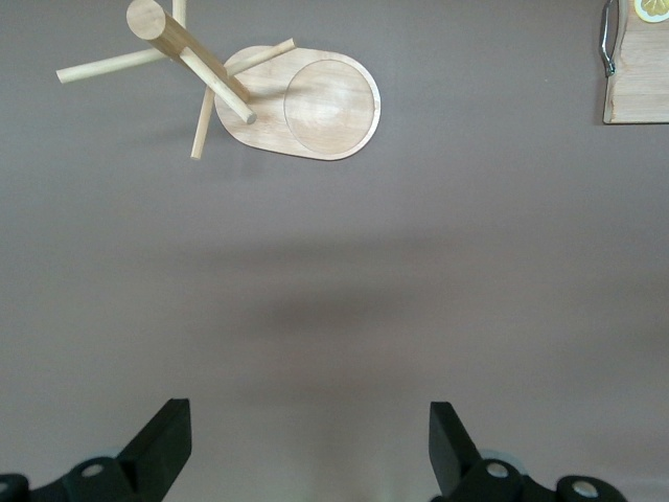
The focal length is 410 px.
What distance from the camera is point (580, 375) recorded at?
0.64 metres

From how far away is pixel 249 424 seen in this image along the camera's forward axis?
2.111ft

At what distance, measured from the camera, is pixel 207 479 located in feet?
2.18

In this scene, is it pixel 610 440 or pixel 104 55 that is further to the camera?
pixel 610 440

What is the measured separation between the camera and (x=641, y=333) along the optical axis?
0.63 meters

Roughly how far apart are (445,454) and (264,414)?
568 mm

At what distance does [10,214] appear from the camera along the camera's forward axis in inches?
21.78

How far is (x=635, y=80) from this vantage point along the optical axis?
528 mm

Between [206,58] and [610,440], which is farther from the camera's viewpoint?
[610,440]

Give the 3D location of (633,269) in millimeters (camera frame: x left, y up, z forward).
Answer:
(-445, -21, 603)

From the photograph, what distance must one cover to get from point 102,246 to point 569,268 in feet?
2.22

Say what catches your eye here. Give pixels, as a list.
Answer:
- rack (199, 61)

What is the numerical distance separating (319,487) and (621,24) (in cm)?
80.7

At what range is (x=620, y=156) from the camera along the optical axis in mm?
563

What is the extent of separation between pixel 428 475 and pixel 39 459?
63.3 centimetres

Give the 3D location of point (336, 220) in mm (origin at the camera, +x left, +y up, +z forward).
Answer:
(2, 50, 571)

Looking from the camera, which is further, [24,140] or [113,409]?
[113,409]

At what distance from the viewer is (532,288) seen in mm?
604
